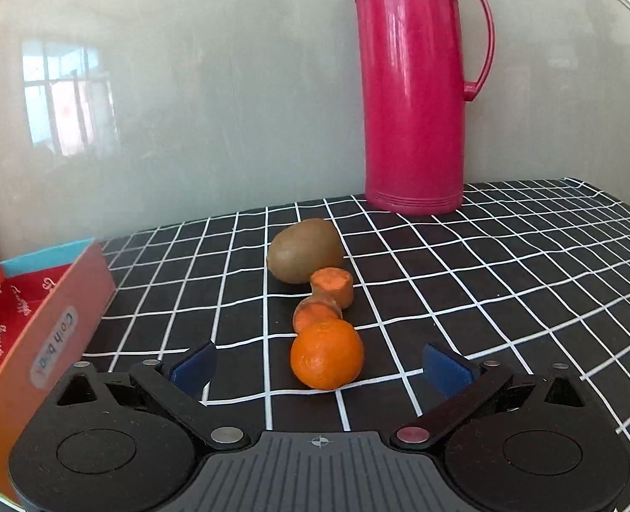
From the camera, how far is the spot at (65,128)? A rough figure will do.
0.35m
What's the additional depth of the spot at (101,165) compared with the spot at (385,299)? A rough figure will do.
0.16m
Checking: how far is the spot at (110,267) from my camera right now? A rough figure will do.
0.32m
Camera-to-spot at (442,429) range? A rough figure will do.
0.06m
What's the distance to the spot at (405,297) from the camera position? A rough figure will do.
0.23m
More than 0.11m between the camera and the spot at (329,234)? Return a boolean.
true
